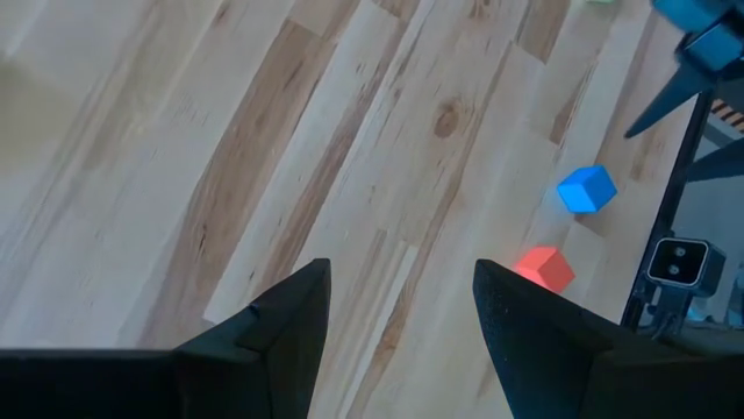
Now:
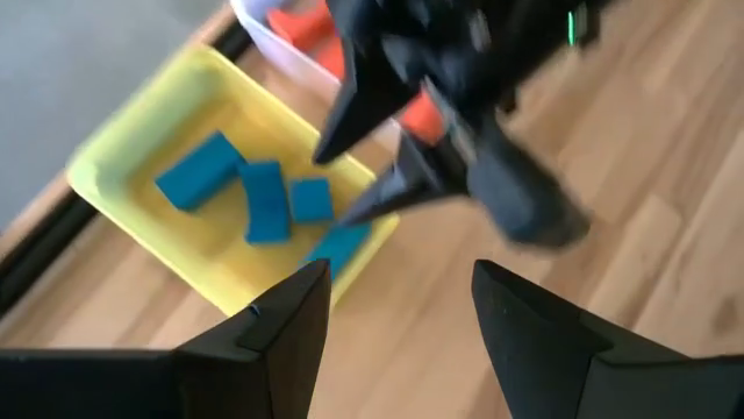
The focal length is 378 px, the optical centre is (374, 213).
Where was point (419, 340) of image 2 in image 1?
[89, 190]
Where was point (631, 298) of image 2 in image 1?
[349, 111]
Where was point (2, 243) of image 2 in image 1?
out of view
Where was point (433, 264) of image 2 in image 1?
[93, 100]
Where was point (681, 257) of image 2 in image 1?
[401, 62]
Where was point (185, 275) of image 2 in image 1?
out of view
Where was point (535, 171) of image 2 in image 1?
moved
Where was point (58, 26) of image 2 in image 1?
out of view
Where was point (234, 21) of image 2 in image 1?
out of view
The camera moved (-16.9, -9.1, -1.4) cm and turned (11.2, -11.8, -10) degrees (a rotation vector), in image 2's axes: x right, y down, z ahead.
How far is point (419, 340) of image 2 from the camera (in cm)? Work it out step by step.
In image 1: (89, 190)
Lens distortion: small
With the camera's turn undone = (89, 190) rotated by (-11.2, 11.8, 10) degrees = (198, 225)
Shift in x = 198 - 419 = -221 px
Pixels from centre = 198 - 374 = -176 px
Depth = (focal length · move right - pixels from centre · move ahead) / shift = (378 · (-16.9) - (-176) · (-1.4)) / (-221) = (-6388.2 - 246.4) / (-221) = -6634.6 / (-221) = 30.0 cm
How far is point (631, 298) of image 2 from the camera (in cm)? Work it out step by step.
In image 1: (349, 111)
Lens distortion: small
With the camera's turn undone = (349, 111) rotated by (-11.2, 11.8, 10) degrees = (438, 190)
Shift in x = 438 - 631 = -193 px
Pixels from centre = 438 - 374 = 64 px
Depth = (focal length · move right - pixels from centre · move ahead) / shift = (378 · (-16.9) - 64 · (-1.4)) / (-193) = (-6388.2 - (-89.6)) / (-193) = -6298.6 / (-193) = 32.6 cm
